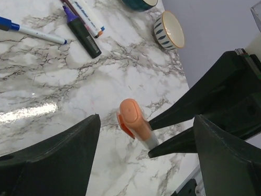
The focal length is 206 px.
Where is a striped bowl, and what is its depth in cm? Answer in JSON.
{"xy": [170, 30], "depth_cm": 56.2}
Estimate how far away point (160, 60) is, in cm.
58.0
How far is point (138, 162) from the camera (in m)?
0.41
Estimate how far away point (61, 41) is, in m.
0.33
